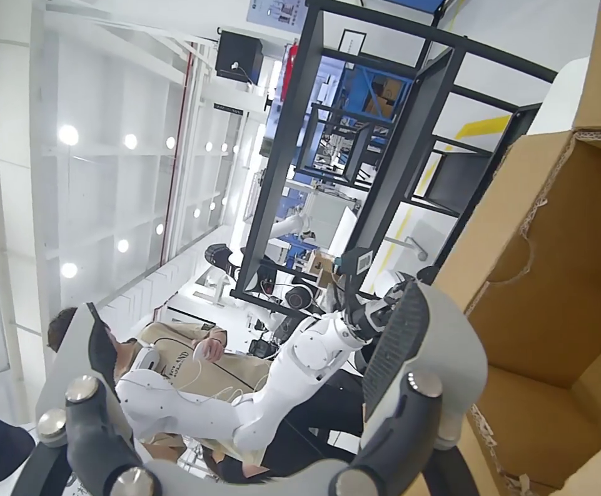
- the surface at (550, 106) depth (from camera): 55.8 centimetres.
- distance between the surface at (518, 22) and the surface at (550, 106): 171.4 centimetres.
- farthest of the surface at (189, 383) and the surface at (474, 254): The surface at (189, 383).
- the surface at (573, 271) depth: 30.2 centimetres.
